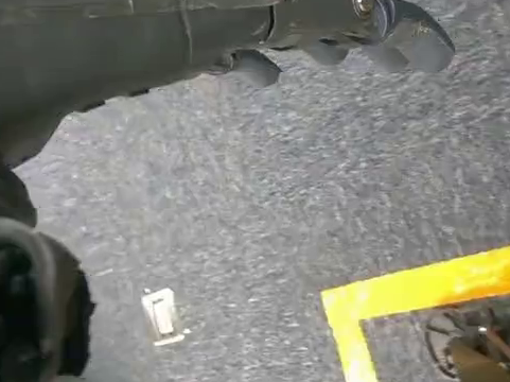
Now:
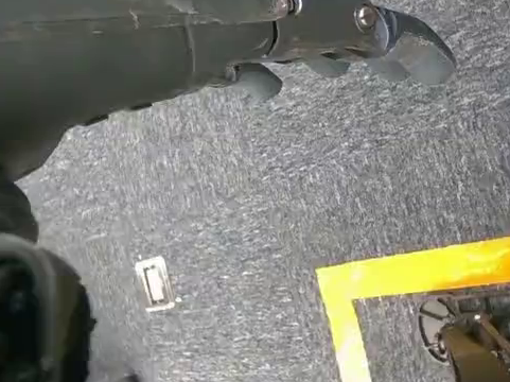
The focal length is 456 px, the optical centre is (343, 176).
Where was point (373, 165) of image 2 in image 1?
[371, 183]
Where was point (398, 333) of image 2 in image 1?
[406, 352]
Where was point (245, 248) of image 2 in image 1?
[250, 275]
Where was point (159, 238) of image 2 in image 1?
[165, 270]
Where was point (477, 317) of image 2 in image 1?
[483, 330]
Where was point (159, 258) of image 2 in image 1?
[166, 290]
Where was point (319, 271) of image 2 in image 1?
[324, 293]
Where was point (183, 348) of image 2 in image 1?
[194, 381]
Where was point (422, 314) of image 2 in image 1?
[429, 330]
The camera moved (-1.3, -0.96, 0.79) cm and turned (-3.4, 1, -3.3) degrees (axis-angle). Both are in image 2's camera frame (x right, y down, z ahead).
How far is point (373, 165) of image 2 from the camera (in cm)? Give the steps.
In image 1: (371, 183)
Lens distortion: small
Without the rotation = (371, 183) rotated by (3.4, -1, 3.3) degrees = (363, 157)
Disparity in x = 363 - 373 = -10 px
Pixels from centre = 363 - 343 = 20 px
Depth = (focal length * move right - pixels from centre * move ahead) / disparity = (456 * (-1.3) - 20 * 0.79) / (-10) = (-592.8 - 15.8) / (-10) = -608.6 / (-10) = 60.9 cm
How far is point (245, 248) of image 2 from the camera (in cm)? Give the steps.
In image 1: (250, 275)
Lens distortion: small
Without the rotation = (250, 275) rotated by (3.4, -1, 3.3) degrees = (238, 242)
Disparity in x = 238 - 245 = -7 px, too small to triangulate
Depth by eye: about 76.3 cm
